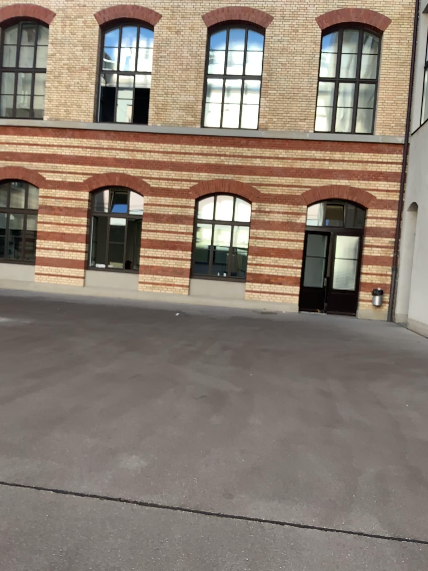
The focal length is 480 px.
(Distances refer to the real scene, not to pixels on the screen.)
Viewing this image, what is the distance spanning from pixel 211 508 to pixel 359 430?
6.38 ft

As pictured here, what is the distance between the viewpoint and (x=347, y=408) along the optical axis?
4.67 m

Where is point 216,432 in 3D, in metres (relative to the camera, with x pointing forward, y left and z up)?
(3.73, -0.01, -1.16)

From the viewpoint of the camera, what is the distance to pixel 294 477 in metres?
3.01

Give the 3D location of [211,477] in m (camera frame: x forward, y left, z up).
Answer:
(2.93, 0.02, -1.18)

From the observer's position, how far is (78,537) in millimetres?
2203

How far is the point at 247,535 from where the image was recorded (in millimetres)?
2340

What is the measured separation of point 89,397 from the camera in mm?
4449

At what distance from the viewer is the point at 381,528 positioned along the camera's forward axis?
2.48m

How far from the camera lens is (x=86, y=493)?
2590 mm

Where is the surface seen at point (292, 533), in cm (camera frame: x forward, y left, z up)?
(238, -38, -124)

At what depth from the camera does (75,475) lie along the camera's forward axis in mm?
2803

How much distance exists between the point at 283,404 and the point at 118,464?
2070mm

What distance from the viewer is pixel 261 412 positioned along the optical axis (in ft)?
14.2
